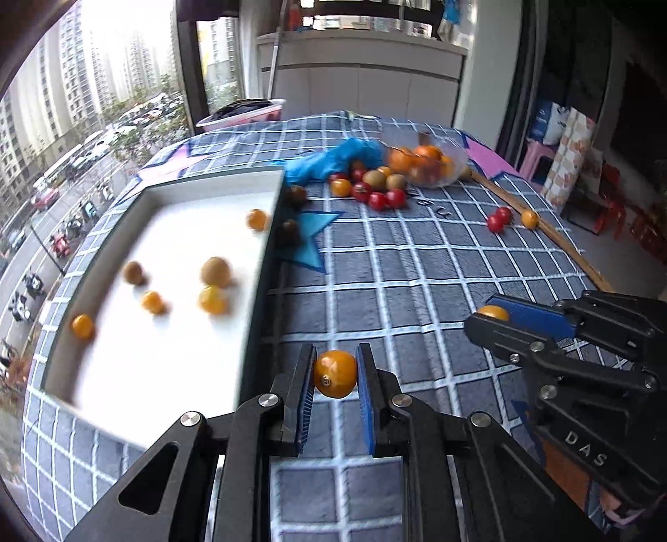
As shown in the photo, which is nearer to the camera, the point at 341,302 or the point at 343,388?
the point at 343,388

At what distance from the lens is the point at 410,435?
0.06 metres

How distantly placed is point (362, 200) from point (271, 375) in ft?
0.66

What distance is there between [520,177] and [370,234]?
34.6 centimetres

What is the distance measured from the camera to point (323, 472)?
119 mm

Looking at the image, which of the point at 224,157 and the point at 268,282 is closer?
the point at 268,282

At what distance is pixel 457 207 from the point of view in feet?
0.91

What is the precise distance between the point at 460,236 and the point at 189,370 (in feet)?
0.90

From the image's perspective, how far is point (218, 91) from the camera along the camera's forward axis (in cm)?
107.3

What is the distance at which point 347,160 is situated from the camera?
289 mm

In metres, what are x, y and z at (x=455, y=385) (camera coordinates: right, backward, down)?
(0.080, -0.150, 0.067)

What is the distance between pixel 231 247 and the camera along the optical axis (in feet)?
0.74

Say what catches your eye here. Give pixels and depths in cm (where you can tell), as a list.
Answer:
- orange cherry tomato (335, 374): 10.2 cm
- white tray (261, 246)
- blue glove (333, 160): 27.7 cm

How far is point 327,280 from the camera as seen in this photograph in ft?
0.67

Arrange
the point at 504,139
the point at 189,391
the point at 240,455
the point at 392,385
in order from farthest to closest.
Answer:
the point at 504,139, the point at 189,391, the point at 392,385, the point at 240,455

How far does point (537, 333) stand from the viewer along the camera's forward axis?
9.1cm

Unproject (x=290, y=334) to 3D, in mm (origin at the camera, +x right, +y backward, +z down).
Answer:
(-32, -174, 34)

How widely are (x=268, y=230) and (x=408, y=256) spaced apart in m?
0.12
